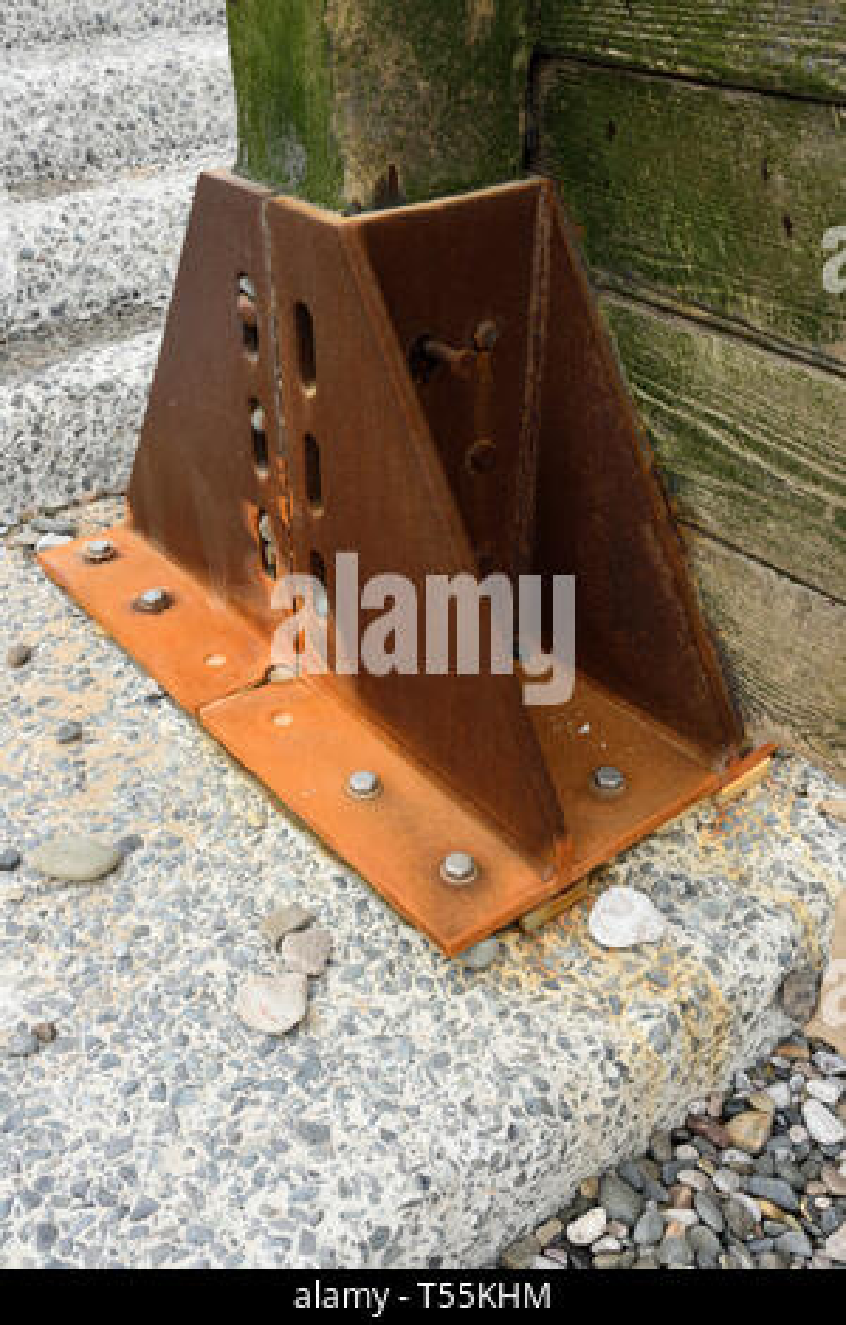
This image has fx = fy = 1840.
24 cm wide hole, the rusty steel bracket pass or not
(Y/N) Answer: N
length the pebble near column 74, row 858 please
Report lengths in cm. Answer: 6.2 cm.
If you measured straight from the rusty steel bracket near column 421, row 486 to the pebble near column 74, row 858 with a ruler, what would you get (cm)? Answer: It's about 34.6 cm.
